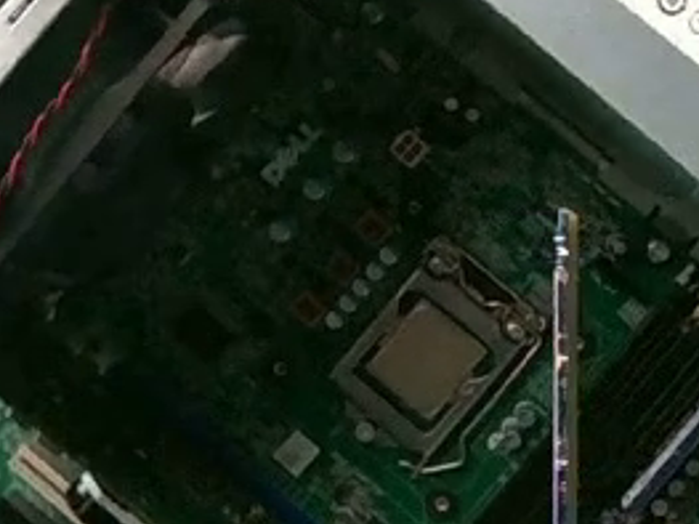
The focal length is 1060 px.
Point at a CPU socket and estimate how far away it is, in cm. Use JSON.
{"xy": [455, 336], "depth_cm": 37.0}
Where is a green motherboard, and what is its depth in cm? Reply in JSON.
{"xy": [243, 442], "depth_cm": 37.7}
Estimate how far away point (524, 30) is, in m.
0.233
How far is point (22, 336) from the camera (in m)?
0.344
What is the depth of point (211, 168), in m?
0.374
